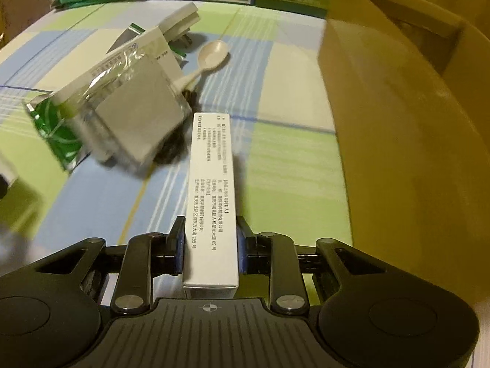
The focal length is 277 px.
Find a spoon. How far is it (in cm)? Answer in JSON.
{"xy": [206, 60], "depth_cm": 32.6}
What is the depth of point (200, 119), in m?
0.178
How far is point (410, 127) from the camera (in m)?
0.115
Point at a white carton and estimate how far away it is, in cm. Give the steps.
Position in the image: (212, 196)
Edge pixels: (186, 204), (236, 204)
Span in pixels = 236 - 186 = 50 px
True span ≈ 2.3 cm
Depth = focal length × true span / span in pixels = 277 × 2.3 / 50 = 12.7 cm
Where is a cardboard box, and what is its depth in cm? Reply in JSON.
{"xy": [412, 108], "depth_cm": 11.3}
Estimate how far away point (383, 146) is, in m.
0.146
